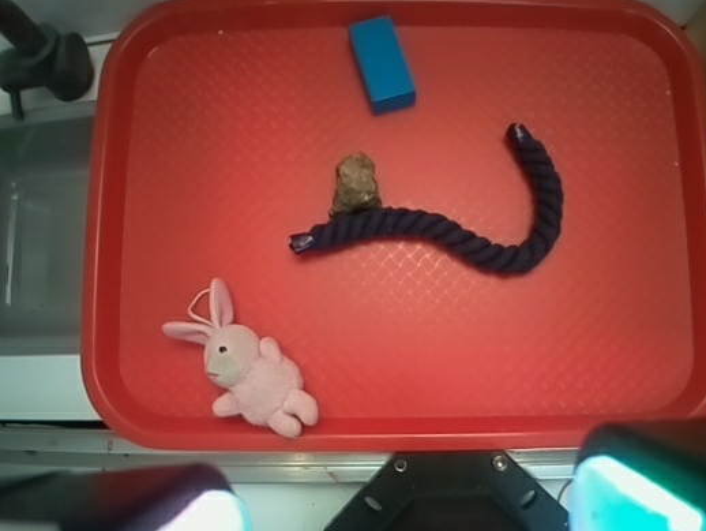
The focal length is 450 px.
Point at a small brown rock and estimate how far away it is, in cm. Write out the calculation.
Location: (356, 182)
Opposite edges: (346, 157), (355, 207)
Size in pixels = sqrt((355 - 346)^2 + (207 - 157)^2) = 51 px
Real size ≈ 3.0 cm
Distance from the camera = focal length * real size / size in pixels = 450 * 3.0 / 51 = 26.5 cm
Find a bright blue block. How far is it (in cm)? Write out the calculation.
Location: (382, 62)
Opposite edges: (359, 72), (403, 57)
Size in pixels = sqrt((403 - 359)^2 + (72 - 57)^2) = 46 px
Real size ≈ 3.0 cm
Distance from the camera = focal length * real size / size in pixels = 450 * 3.0 / 46 = 29.3 cm
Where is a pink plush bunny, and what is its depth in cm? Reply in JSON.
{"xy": [246, 370], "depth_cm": 25.8}
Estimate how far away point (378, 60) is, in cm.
28.3
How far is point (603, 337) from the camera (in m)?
0.285
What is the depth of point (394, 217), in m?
0.278
